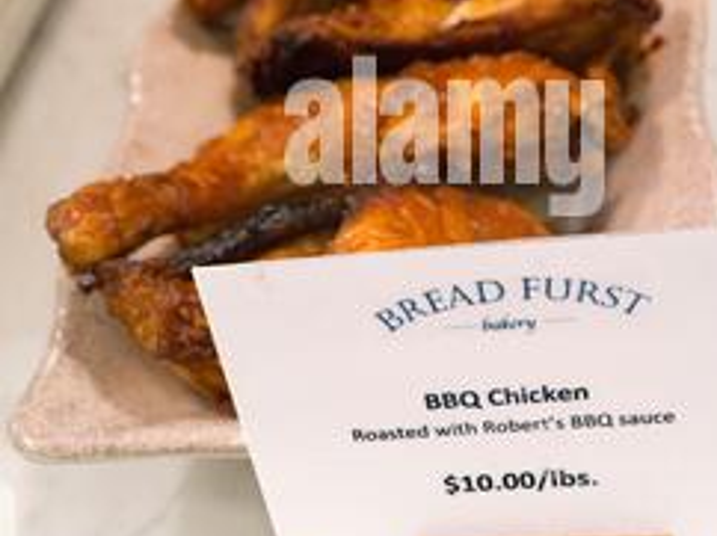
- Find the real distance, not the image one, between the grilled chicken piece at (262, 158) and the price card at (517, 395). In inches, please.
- They're about 5.0 inches apart.
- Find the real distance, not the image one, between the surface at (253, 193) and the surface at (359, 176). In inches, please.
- They're about 1.2 inches apart.
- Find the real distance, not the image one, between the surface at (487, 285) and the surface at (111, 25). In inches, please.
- They're about 12.7 inches apart.
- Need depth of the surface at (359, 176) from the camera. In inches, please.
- Around 23.7 inches.
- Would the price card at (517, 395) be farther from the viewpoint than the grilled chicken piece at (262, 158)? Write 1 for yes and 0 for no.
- 0
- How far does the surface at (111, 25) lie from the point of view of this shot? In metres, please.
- About 0.787 metres.
